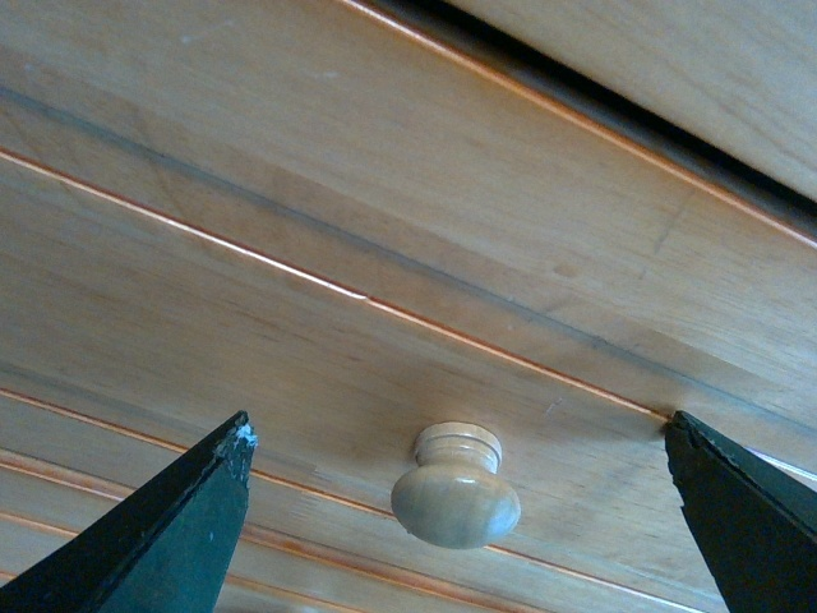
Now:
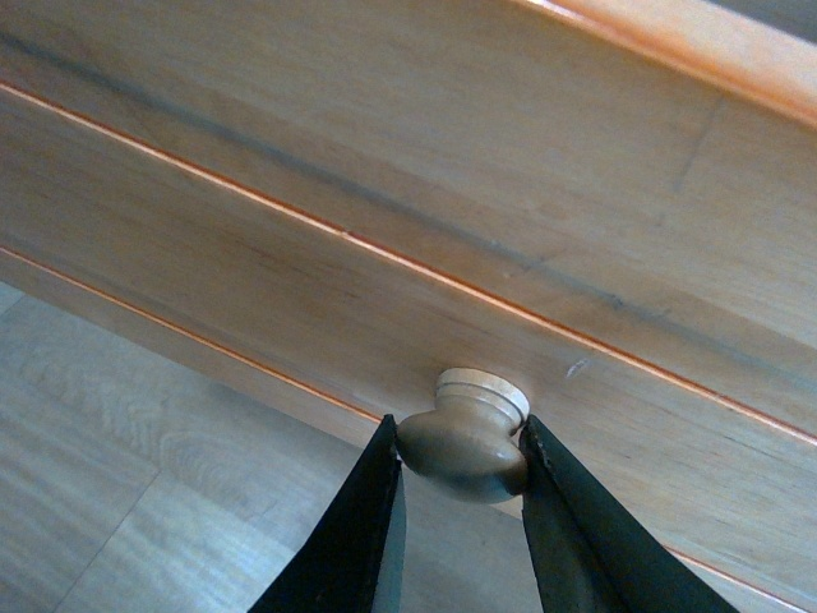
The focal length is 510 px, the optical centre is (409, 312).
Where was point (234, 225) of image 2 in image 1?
moved
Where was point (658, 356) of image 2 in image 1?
moved
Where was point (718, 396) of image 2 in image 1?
moved
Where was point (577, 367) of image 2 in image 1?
moved
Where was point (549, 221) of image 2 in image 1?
moved
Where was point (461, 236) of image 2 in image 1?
moved
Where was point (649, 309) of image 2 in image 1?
moved
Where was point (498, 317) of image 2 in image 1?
moved
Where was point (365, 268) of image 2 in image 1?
moved
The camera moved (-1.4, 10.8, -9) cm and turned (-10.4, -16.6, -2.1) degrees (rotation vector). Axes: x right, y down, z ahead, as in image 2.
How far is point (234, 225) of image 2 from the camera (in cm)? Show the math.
Match in image 1: it moved, so can't triangulate
Estimated depth ~ 8.4 cm
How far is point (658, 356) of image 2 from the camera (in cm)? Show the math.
Match in image 1: it moved, so can't triangulate
Estimated depth ~ 7.4 cm
